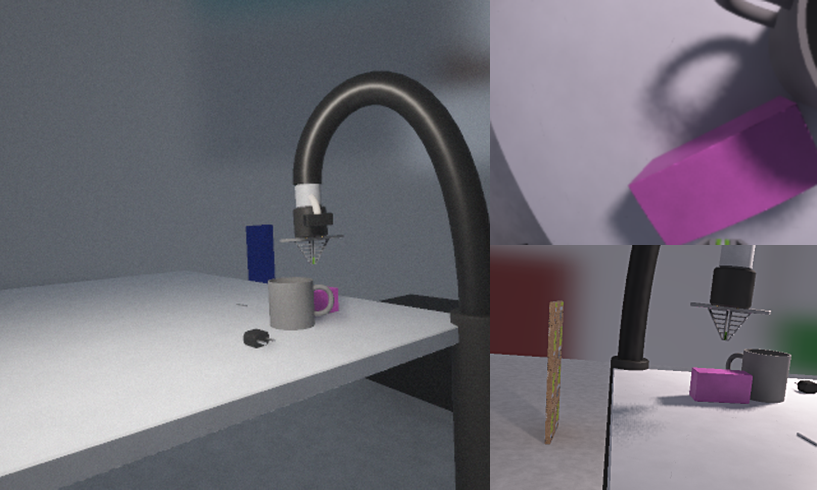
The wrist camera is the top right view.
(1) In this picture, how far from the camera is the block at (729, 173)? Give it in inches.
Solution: Looks like 5.2 inches.
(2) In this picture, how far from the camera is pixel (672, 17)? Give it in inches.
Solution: Looks like 6.9 inches.
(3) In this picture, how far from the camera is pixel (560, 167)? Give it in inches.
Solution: Looks like 8.7 inches.
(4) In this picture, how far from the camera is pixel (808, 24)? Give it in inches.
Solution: Looks like 5.8 inches.
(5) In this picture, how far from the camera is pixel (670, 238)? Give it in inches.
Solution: Looks like 5.8 inches.
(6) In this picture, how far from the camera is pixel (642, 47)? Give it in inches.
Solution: Looks like 7.3 inches.
